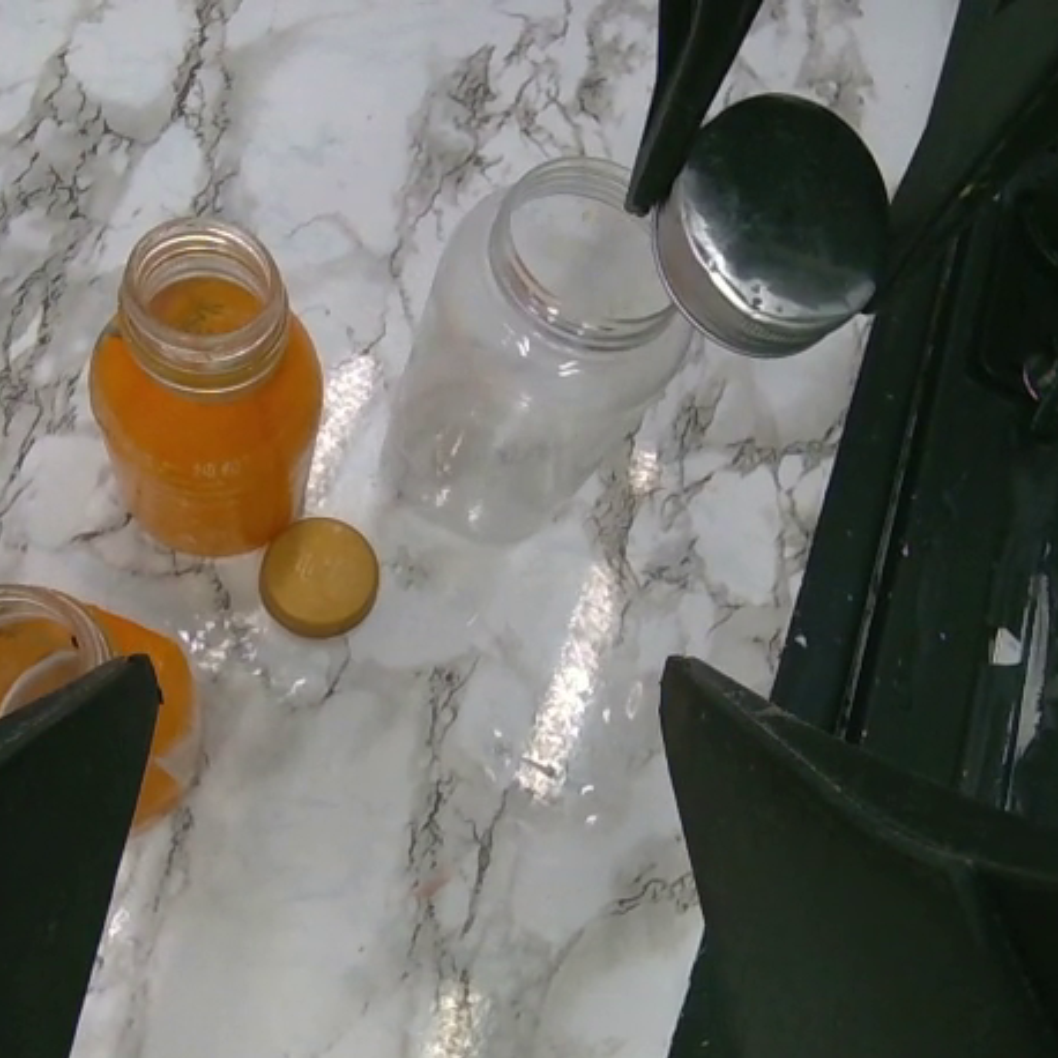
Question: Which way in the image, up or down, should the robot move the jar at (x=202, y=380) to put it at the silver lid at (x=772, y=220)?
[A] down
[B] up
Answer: B

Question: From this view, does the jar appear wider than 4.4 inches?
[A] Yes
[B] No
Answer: B

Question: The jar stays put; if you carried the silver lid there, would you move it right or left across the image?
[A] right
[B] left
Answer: B

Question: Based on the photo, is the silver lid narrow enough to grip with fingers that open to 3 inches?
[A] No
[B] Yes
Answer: B

